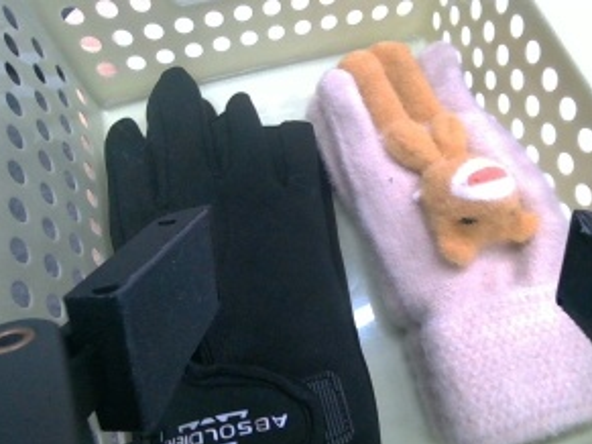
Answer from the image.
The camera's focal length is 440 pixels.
<question>For my lab report, what is the width of the glove at x=515, y=377? Roughly is fine.</question>
<answer>0.08 m</answer>
<question>Looking at this photo, what's the depth of the plush toy at x=468, y=194? Roughly is fine.</question>
<answer>0.16 m</answer>
<question>distance from camera to the glove at x=515, y=377? Roughly is fine.</question>
<answer>0.15 m</answer>
